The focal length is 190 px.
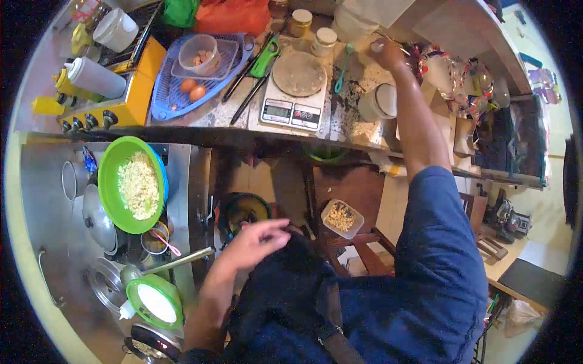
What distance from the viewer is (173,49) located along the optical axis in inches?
13.23

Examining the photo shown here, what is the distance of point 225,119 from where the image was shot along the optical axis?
1.463 ft

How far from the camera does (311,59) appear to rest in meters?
0.42

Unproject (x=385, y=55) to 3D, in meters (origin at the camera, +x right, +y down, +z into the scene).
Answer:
(0.227, -0.307, 0.340)

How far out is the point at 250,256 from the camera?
0.31 m

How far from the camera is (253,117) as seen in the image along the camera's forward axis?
45.7 centimetres

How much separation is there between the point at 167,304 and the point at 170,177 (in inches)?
15.72

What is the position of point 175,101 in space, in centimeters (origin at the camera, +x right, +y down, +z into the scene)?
(-32.2, -22.1, 41.3)

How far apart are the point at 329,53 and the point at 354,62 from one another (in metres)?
0.08

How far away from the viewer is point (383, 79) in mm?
484

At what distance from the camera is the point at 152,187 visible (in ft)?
1.27

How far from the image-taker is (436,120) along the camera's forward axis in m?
0.52

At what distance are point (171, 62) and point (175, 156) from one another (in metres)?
0.27

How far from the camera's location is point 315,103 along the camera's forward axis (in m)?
0.44

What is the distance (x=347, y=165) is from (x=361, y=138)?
412mm

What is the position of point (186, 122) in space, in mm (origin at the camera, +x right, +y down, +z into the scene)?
(-283, -158, 430)
